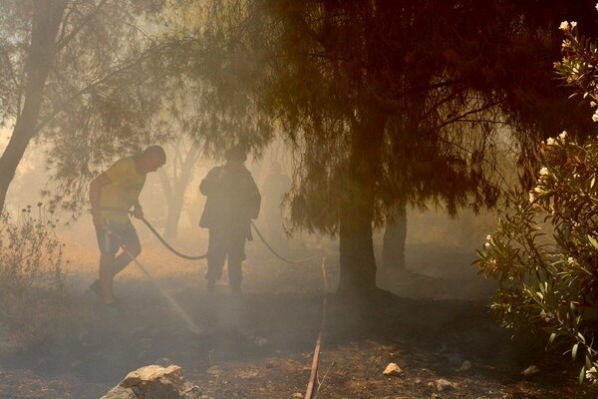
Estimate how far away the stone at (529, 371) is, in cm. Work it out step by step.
Opposite edges: (522, 374), (538, 367)
True span ≈ 16.2 cm
Span in the image = √((538 - 522)² + (374 - 367)²) = 17 px
Focal length ≈ 610 px
Distance = focal length · true span / span in the image = 610 · 16.2 / 17 = 581.3 cm
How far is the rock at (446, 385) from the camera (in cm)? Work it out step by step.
Opposite edges: (435, 387), (456, 384)
True span ≈ 18.4 cm
Span in the image = √((456 - 435)² + (387 - 384)²) = 21 px
Distance = focal length · true span / span in the image = 610 · 18.4 / 21 = 534.5 cm
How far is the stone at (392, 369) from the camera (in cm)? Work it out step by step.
Opposite edges: (382, 371), (402, 370)
True span ≈ 19.0 cm
Span in the image = √((402 - 382)² + (371 - 370)²) = 20 px
Distance = focal length · true span / span in the image = 610 · 19.0 / 20 = 579.5 cm
